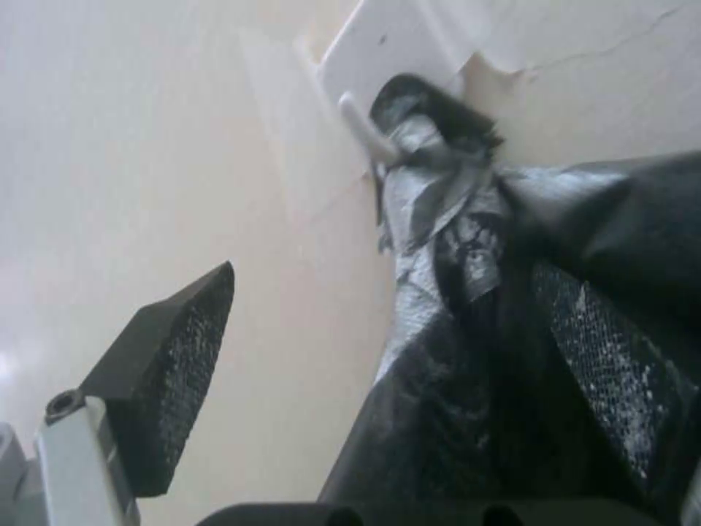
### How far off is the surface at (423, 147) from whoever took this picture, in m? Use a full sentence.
From the lens, the surface at (423, 147) is about 0.135 m away.

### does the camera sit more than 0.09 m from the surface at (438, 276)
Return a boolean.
True

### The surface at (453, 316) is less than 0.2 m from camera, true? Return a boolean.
True

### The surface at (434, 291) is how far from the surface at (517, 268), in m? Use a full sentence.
A straight line from the surface at (517, 268) to the surface at (434, 291) would be 0.029 m long.

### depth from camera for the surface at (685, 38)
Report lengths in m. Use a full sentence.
From the viewpoint of this photo, the surface at (685, 38) is 0.109 m away.

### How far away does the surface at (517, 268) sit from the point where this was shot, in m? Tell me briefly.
The surface at (517, 268) sits 0.121 m from the camera.

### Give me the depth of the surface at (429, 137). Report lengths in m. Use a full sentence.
Measured from the camera, the surface at (429, 137) is 0.136 m away.

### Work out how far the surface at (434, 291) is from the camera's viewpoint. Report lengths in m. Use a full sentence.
The surface at (434, 291) lies at roughly 0.124 m from the camera.

